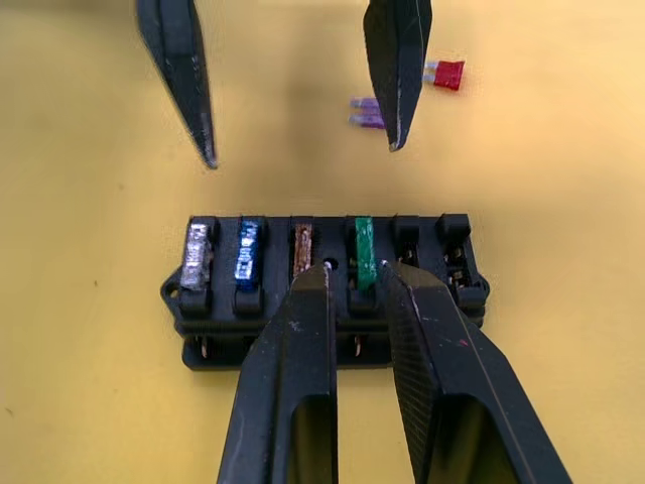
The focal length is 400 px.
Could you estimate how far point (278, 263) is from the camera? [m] ~0.131 metres
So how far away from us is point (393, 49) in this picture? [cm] ~12.5 centimetres
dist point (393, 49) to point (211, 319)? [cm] ~10.2 centimetres
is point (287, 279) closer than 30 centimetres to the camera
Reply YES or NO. YES
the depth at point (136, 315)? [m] ~0.140 metres
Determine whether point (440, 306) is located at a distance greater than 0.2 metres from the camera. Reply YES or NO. NO
